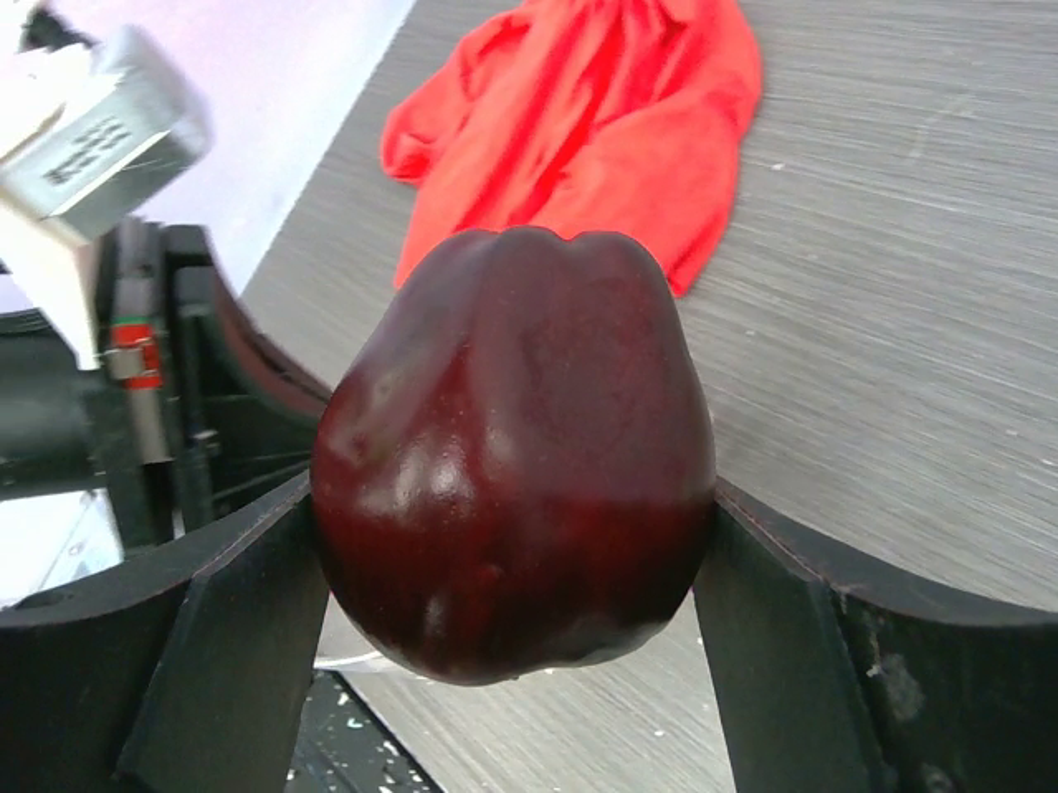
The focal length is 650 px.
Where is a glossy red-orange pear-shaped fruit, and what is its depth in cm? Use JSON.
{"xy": [516, 470], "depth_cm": 9.9}
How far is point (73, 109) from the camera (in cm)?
13.9
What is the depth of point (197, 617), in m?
0.081
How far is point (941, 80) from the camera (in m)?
0.413
